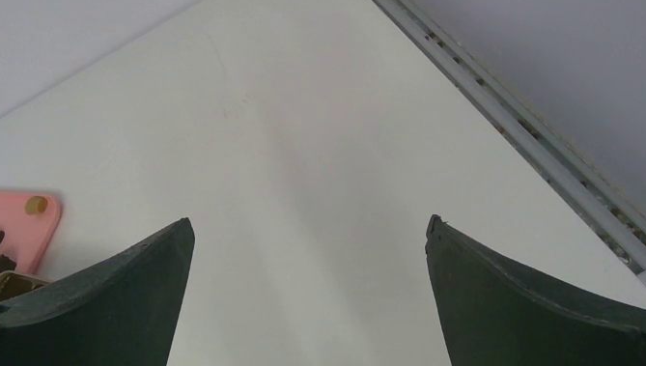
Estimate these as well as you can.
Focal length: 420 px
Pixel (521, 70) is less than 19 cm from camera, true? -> No.
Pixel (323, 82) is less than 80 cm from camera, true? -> Yes.
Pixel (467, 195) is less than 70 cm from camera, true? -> Yes.
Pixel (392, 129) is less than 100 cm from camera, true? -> Yes.
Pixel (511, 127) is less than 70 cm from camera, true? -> Yes.
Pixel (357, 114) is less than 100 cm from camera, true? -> Yes.
